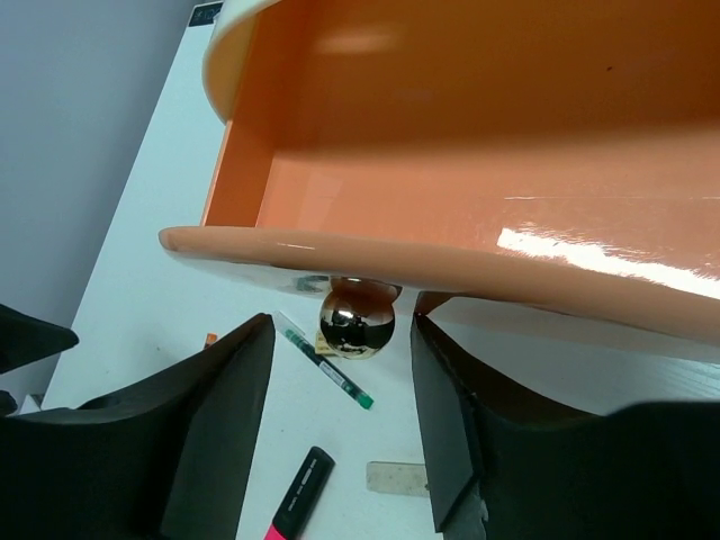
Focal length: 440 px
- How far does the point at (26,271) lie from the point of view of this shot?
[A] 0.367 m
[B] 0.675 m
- B
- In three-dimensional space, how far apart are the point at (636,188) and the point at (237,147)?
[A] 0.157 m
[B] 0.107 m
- A
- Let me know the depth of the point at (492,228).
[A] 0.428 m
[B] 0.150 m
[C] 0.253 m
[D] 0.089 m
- B
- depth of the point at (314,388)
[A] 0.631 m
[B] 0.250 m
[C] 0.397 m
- C
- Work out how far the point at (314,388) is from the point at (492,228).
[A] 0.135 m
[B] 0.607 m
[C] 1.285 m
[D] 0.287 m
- D
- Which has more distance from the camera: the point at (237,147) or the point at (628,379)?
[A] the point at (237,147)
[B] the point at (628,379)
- B
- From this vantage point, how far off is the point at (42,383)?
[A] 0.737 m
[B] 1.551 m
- A
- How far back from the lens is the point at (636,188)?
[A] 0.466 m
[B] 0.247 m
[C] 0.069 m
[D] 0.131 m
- D
